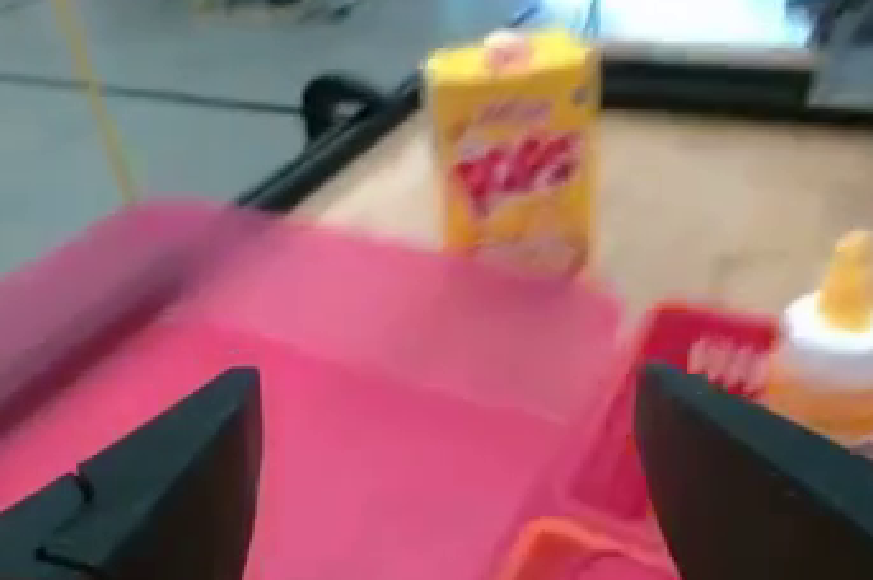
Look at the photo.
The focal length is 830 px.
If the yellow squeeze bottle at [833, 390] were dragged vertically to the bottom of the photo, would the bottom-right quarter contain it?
yes
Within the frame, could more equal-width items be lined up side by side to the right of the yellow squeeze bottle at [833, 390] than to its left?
no
